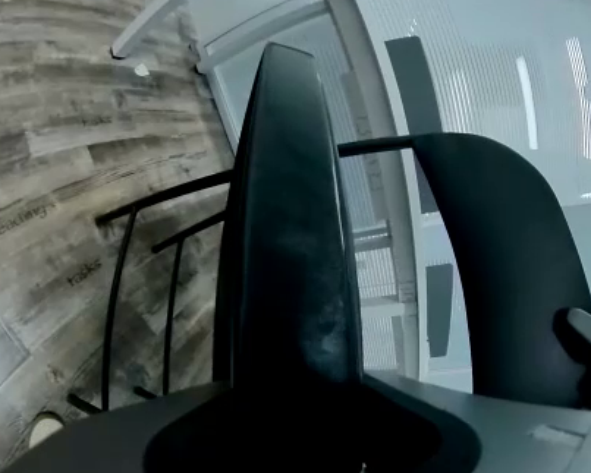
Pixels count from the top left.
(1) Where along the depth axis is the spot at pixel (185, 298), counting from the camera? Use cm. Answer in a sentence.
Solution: The camera is 71.3 cm from the spot at pixel (185, 298).
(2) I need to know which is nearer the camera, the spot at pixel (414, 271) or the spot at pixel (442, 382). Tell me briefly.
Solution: Closer: the spot at pixel (414, 271)
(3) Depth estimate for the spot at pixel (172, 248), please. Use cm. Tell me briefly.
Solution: Around 71.2 cm.
